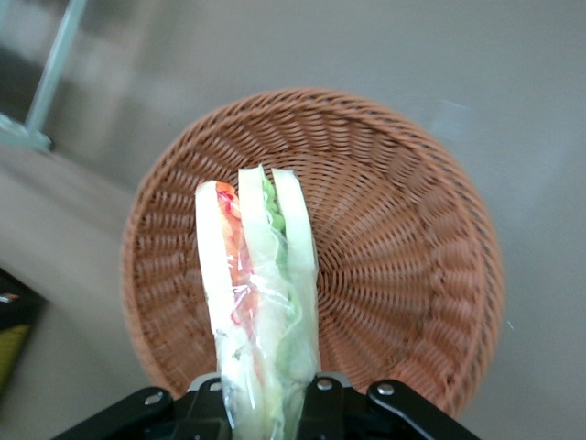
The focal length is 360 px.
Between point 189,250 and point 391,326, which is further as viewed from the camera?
point 189,250

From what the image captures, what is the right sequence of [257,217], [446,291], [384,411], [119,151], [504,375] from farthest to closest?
1. [119,151]
2. [504,375]
3. [446,291]
4. [257,217]
5. [384,411]

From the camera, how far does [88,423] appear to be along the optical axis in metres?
0.096

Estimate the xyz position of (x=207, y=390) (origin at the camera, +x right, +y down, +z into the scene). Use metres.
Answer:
(-0.028, 0.052, 0.113)

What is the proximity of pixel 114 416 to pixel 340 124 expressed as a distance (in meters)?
0.227

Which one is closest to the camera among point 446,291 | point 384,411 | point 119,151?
point 384,411

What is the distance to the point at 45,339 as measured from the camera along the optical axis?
14.99 inches

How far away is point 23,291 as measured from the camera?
0.368m

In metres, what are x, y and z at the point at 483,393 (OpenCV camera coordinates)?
(0.160, 0.143, 0.300)

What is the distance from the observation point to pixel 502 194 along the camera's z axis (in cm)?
29.0

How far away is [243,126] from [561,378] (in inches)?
12.90

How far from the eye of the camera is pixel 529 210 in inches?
11.29

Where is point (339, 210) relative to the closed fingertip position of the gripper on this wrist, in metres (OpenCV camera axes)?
(0.049, -0.065, 0.137)

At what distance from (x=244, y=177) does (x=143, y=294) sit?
19.0cm

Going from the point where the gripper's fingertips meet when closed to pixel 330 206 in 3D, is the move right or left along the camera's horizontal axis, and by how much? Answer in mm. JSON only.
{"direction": "right", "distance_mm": 42}

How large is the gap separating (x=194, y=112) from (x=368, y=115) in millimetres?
174

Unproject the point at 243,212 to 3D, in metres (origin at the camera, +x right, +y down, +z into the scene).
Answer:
(-0.023, -0.006, 0.155)

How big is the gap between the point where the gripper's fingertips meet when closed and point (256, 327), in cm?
4.5

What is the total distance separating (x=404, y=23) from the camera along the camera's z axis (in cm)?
29.8

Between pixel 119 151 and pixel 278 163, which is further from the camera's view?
pixel 119 151

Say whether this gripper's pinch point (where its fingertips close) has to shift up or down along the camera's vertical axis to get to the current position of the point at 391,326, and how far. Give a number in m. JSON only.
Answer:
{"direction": "down", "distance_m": 0.032}

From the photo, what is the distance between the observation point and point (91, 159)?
1.182ft

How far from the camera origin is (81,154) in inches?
14.27

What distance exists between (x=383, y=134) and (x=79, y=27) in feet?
1.061

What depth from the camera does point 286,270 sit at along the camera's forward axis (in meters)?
0.139

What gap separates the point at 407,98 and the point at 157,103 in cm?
23.3
